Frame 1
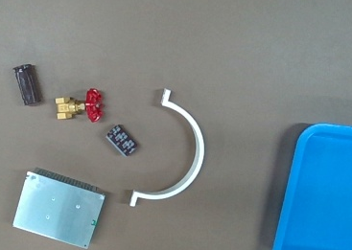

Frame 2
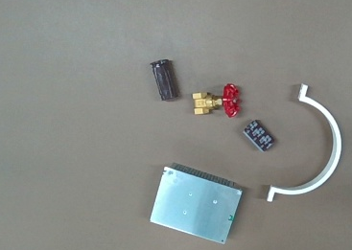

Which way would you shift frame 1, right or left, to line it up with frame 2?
right

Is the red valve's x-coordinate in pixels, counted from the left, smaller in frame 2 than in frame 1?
no

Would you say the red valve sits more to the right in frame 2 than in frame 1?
yes

